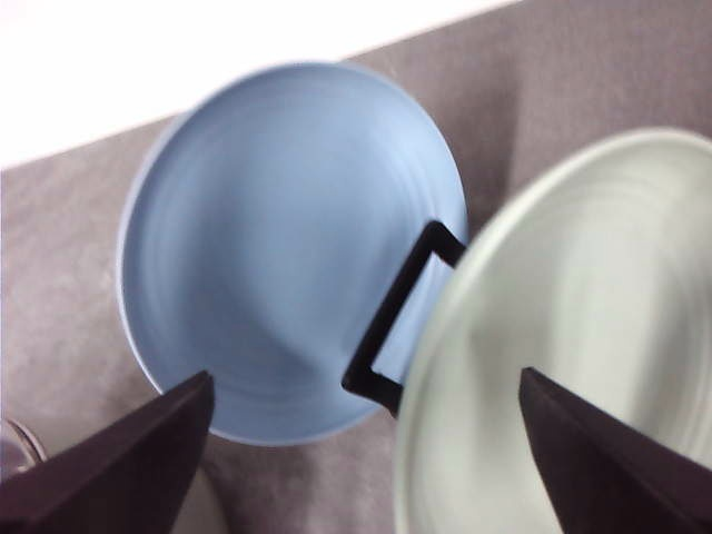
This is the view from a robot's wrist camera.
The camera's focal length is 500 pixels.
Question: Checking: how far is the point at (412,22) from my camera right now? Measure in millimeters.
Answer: 436

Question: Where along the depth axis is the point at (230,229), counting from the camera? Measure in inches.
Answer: 10.0

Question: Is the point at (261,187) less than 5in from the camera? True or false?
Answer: false

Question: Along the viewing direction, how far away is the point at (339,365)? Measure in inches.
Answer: 12.0

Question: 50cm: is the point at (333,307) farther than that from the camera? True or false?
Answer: false

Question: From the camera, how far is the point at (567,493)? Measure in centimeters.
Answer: 10.1

